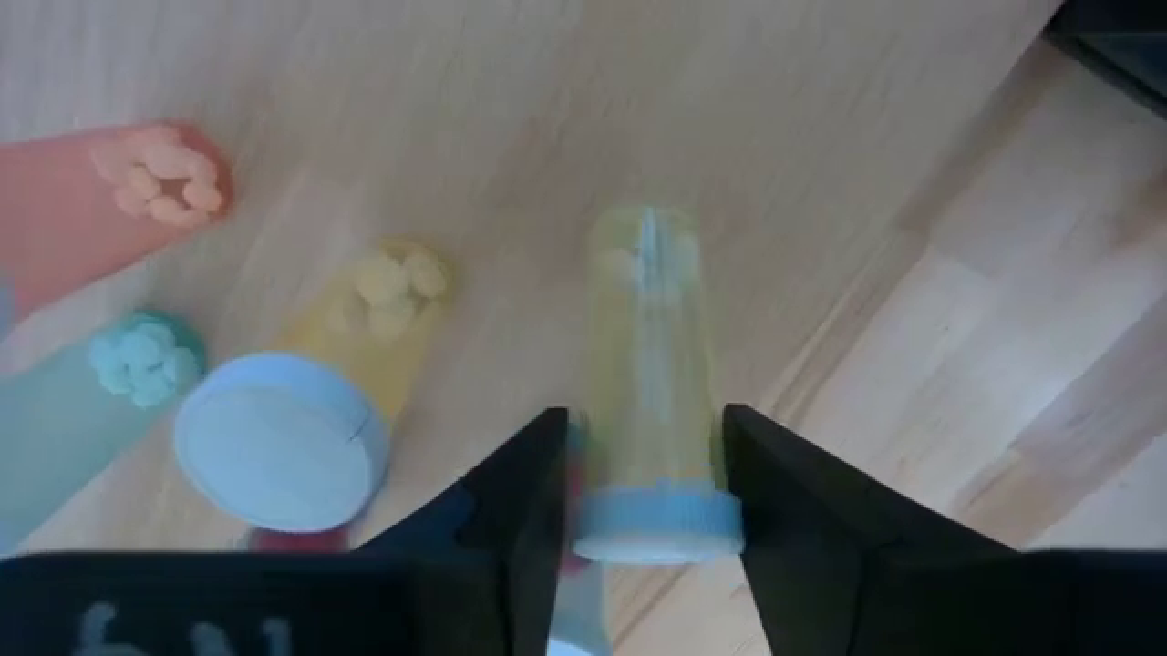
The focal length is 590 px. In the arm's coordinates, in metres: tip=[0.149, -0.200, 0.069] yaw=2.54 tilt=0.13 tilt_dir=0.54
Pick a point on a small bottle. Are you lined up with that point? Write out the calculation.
Small bottle: pixel (285, 420)
Going straight down, the gripper lands at: (645, 430)
Gap right in the picture ≈ -0.047 m
Gap up in the picture ≈ 0.022 m
Picture right, in the arm's axes = (cos(yaw), sin(yaw)) = (cos(2.54), sin(2.54)) = (-0.824, 0.566)
Picture up, in the arm's axes = (-sin(yaw), cos(yaw)) = (-0.566, -0.824)
Move = gap right × picture right + gap up × picture up = -0.047 × (-0.824, 0.566) + 0.022 × (-0.566, -0.824) = (0.026, -0.045) m
Target = tip + move = (0.149, -0.200) + (0.026, -0.045) = (0.175, -0.245) m
Distance to move = √(0.026² + (-0.045)²) = 0.052 m
Lined up (within 0.02 m)? 0.052 ≥ 0.02, so no
